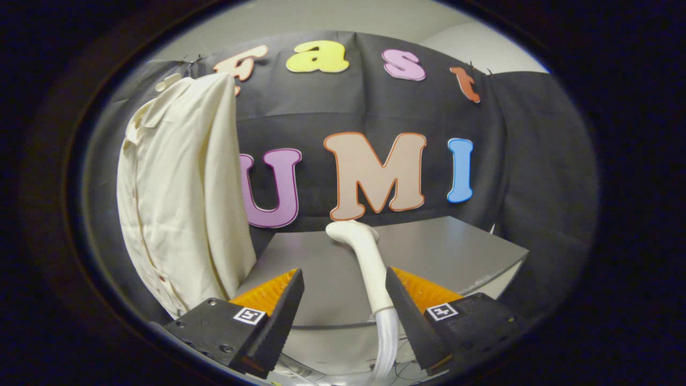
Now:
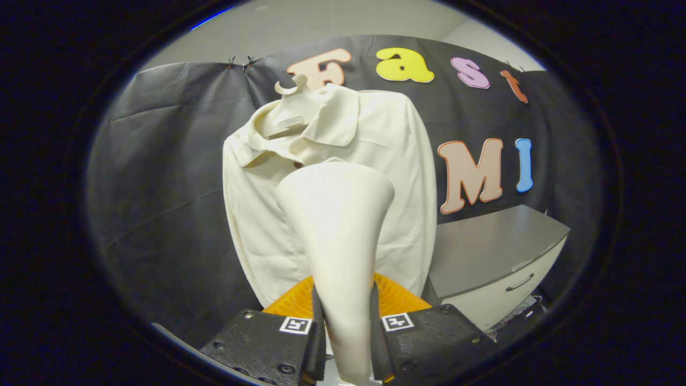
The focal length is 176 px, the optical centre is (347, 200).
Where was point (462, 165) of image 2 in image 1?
[359, 162]
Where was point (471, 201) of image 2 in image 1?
[376, 209]
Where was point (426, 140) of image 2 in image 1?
[225, 109]
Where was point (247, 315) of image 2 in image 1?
on the gripper
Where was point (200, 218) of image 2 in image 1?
out of view
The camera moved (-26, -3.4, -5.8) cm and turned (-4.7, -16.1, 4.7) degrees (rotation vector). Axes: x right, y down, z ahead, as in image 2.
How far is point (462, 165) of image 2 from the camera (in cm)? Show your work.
In image 1: (359, 162)
Lens distortion: too large to triangulate
Depth by eye: about 54.0 cm
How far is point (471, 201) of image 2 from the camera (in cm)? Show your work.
In image 1: (376, 209)
Lens distortion: too large to triangulate
Depth by eye: about 58.9 cm
